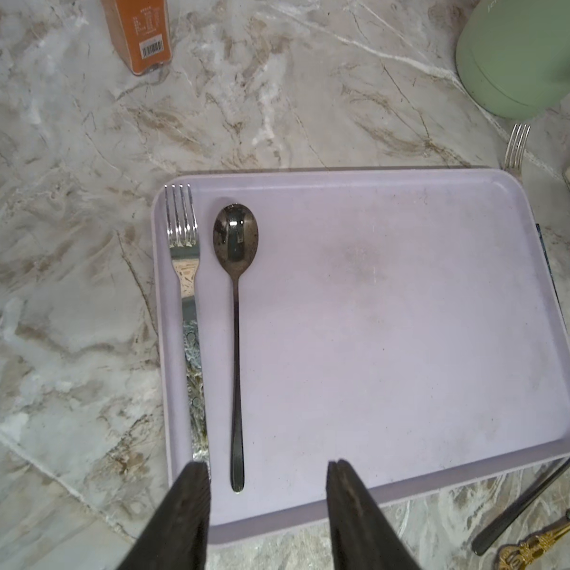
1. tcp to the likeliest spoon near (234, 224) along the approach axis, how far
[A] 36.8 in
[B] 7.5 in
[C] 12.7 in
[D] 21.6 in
B
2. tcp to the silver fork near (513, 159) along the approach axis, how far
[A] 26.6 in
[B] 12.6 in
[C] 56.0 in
B
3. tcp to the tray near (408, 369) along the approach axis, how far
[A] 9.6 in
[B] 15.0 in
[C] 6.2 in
C
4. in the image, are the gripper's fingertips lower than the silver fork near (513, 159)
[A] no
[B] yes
B
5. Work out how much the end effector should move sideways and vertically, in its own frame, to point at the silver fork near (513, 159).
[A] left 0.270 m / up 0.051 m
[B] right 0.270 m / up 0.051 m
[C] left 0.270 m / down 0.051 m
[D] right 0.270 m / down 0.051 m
B
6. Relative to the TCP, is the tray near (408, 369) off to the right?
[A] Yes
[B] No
A
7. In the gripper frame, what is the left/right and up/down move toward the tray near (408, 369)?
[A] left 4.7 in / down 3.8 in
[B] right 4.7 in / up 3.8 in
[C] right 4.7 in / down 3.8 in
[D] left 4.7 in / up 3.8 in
C
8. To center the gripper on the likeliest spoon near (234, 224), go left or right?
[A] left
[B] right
A
